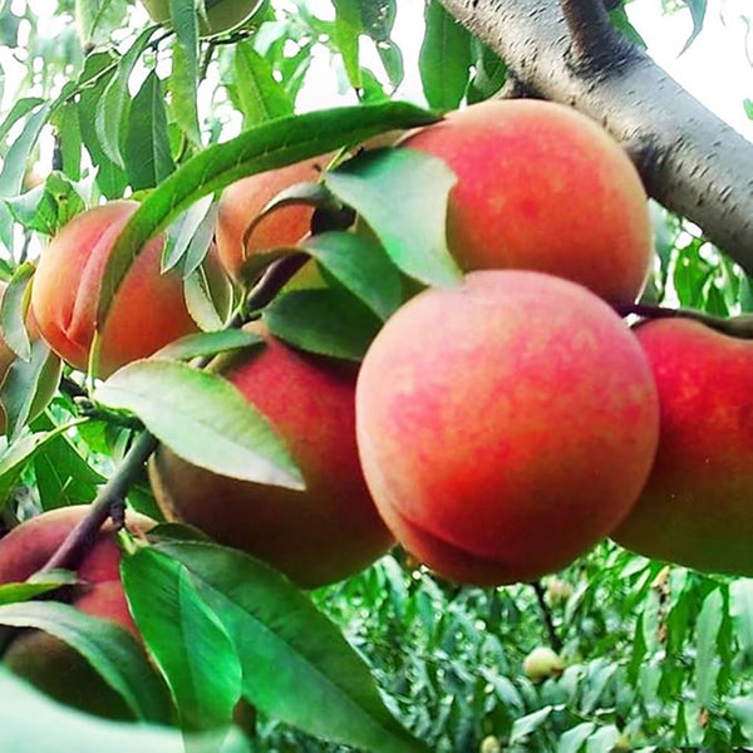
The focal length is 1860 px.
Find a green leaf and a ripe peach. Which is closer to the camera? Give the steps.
Green leaf: at (242, 165), depth ≈ 50.4 cm
Ripe peach: at (505, 424), depth ≈ 43.3 cm
Comparison: 43.3 < 50.4
Closer to the camera: ripe peach
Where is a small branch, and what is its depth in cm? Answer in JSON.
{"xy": [103, 506], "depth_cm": 50.3}
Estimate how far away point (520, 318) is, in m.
0.444
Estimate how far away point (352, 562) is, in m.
0.522
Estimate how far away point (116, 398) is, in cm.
49.1
